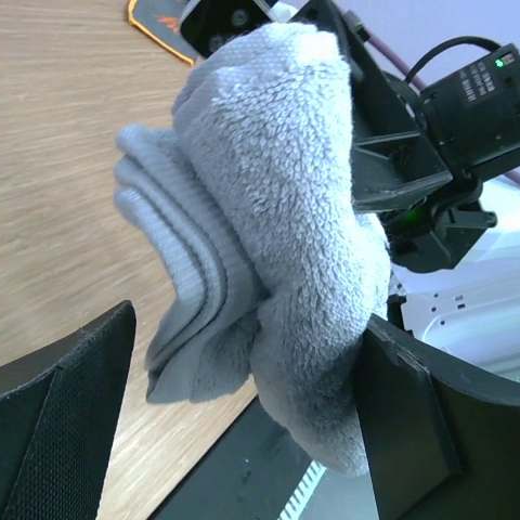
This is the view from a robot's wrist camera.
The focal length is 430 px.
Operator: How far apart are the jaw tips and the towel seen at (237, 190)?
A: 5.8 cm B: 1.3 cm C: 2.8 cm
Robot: A
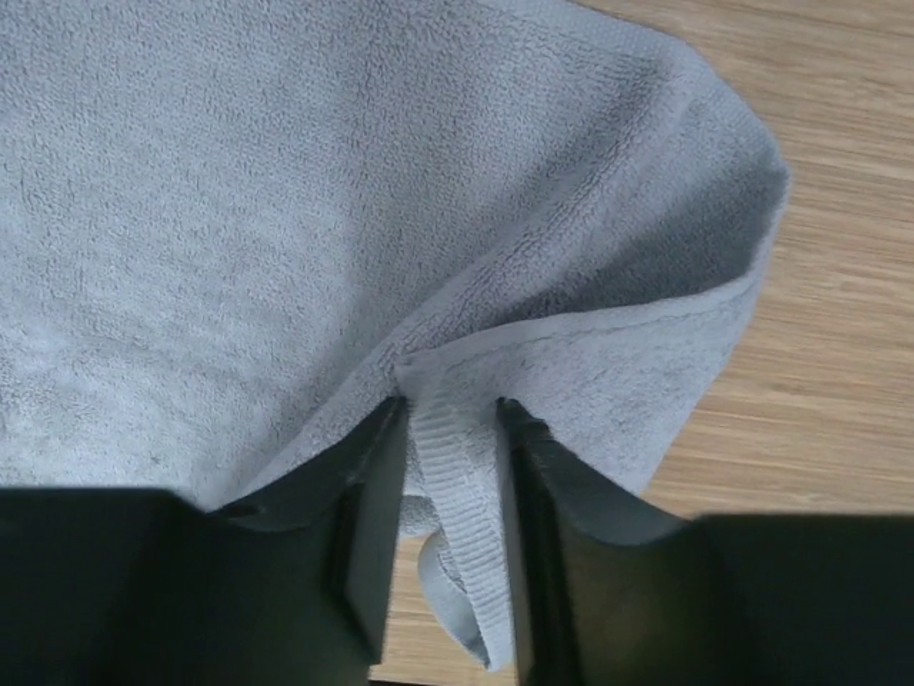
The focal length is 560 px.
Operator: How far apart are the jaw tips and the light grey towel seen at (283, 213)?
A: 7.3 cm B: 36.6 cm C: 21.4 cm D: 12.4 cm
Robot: A
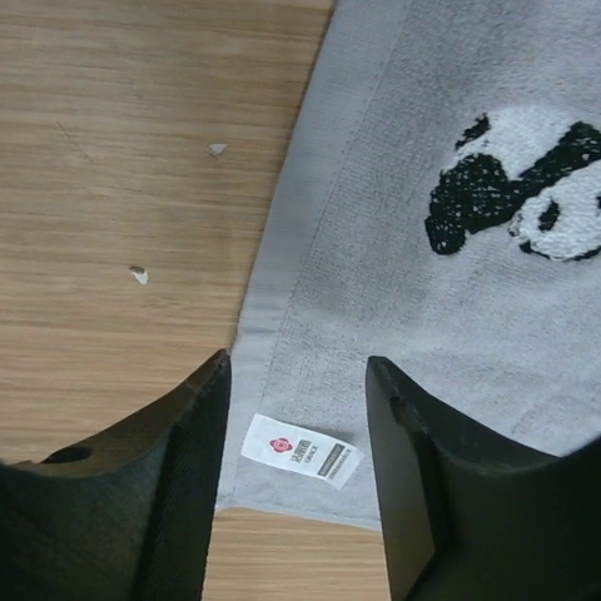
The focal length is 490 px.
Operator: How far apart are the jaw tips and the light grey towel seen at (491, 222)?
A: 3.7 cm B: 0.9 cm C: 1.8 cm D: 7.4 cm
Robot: D
